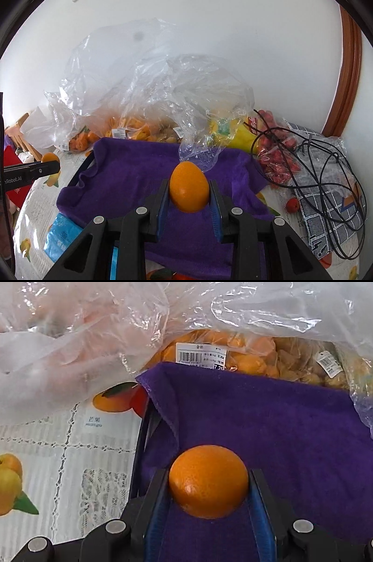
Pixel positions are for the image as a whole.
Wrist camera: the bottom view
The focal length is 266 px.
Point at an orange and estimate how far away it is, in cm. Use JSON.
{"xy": [208, 481], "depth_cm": 10.6}
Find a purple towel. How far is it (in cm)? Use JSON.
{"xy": [299, 446], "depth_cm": 26.8}
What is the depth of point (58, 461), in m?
0.21
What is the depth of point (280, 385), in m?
0.28
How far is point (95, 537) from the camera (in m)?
0.07
